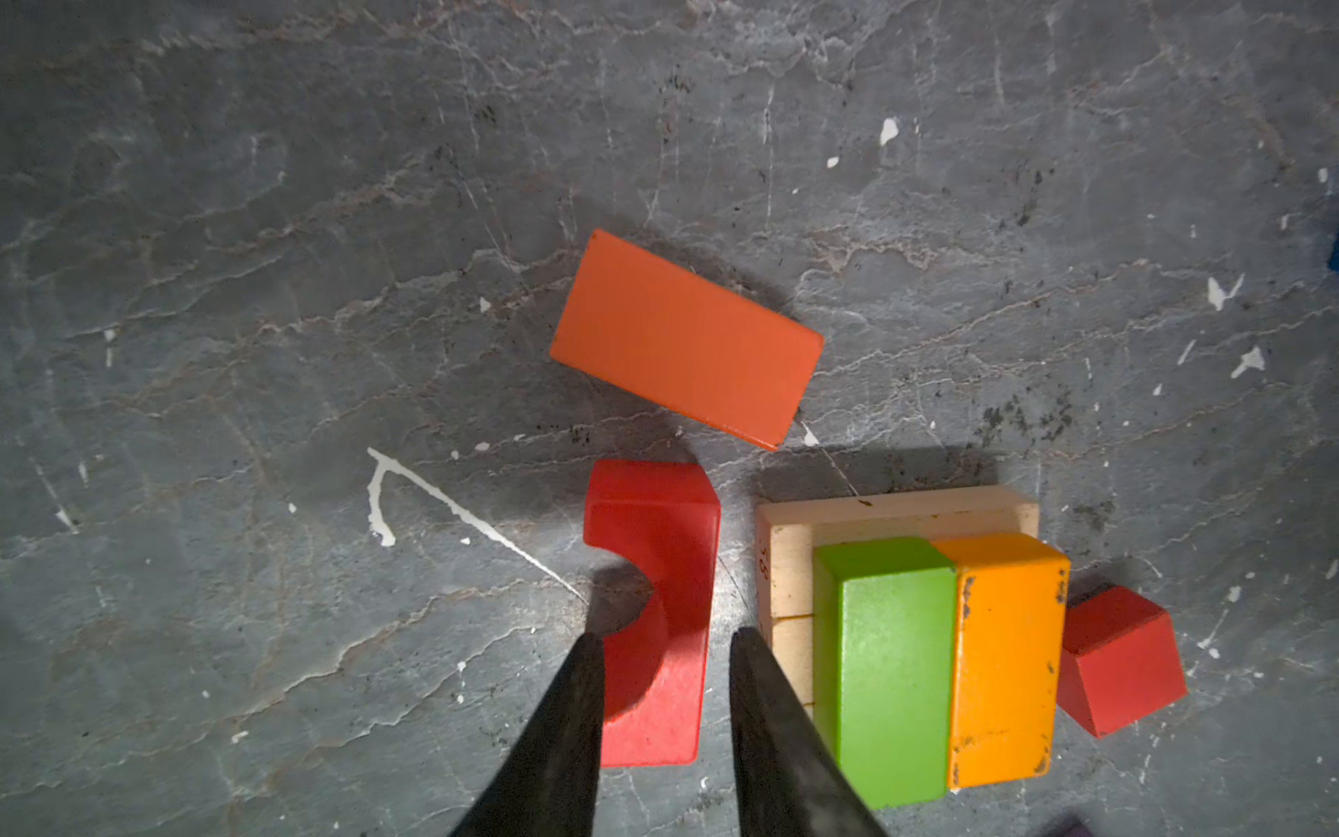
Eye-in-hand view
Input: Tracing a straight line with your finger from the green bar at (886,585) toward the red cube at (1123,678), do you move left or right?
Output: Right
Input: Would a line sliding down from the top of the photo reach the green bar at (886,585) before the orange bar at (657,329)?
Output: No
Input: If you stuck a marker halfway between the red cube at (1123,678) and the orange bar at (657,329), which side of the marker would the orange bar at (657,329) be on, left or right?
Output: Left
